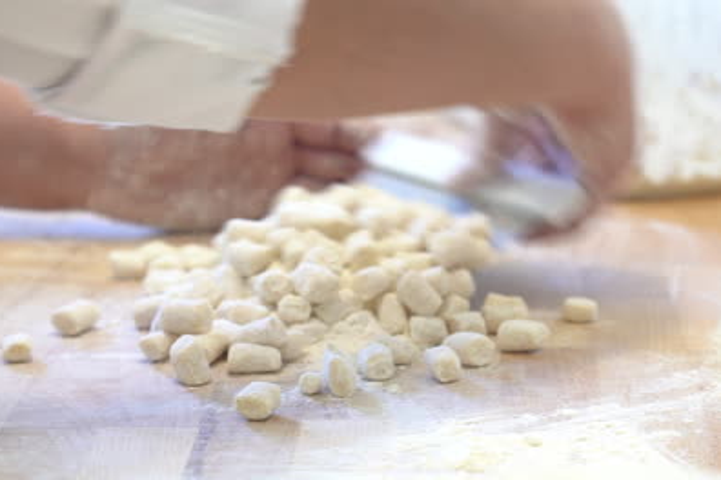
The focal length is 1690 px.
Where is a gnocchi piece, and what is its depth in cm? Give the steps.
Location: (263, 333)
Edges: (237, 333), (284, 331)
Span in the image = √((284 - 237)² + (333 - 331)²) = 47 px
True span ≈ 2.4 cm
Distance = focal length × true span / span in the image = 1690 × 2.4 / 47 = 86.3 cm
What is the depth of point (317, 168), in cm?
112.5
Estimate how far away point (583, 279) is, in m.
0.984
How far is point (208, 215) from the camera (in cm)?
109.6
